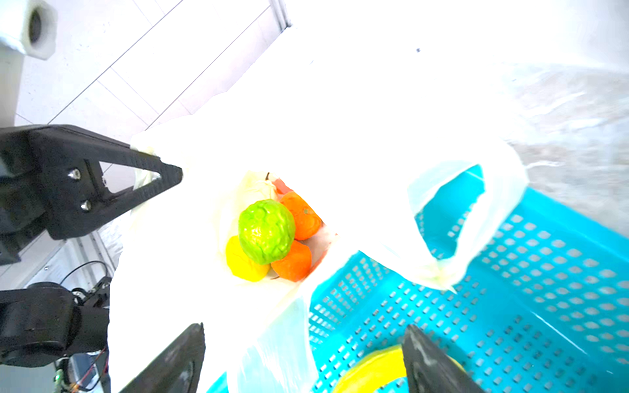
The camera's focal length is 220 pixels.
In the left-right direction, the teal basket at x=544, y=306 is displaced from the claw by 24 cm to the right.
